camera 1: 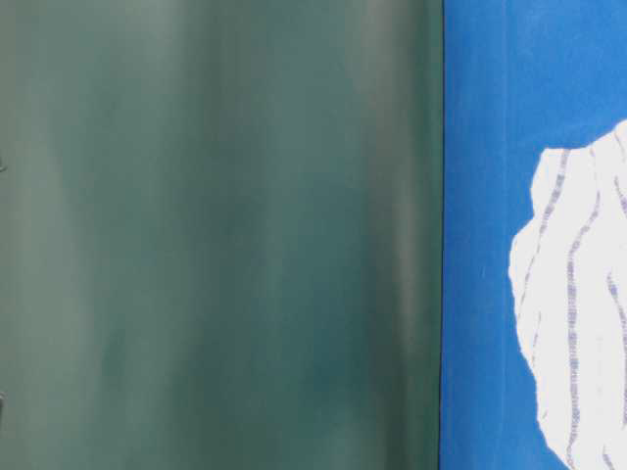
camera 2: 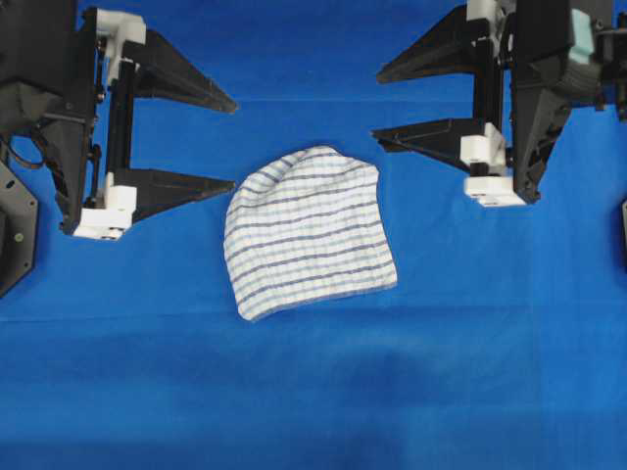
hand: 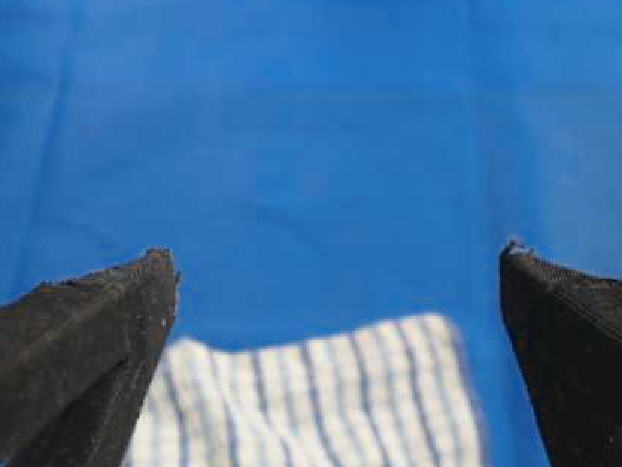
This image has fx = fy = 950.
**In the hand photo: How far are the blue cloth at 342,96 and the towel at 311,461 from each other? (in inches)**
The distance separating the blue cloth at 342,96 and the towel at 311,461 is roughly 10.1 inches.

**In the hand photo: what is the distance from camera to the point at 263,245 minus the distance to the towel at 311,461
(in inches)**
Behind the towel at 311,461, at a greater camera distance, sits the point at 263,245, by 3.3 inches.

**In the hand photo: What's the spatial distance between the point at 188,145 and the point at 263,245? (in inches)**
The point at 263,245 lies at a distance from the point at 188,145 of about 3.6 inches.

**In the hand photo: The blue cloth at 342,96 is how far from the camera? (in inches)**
From where the picture was taken, the blue cloth at 342,96 is about 24.9 inches away.

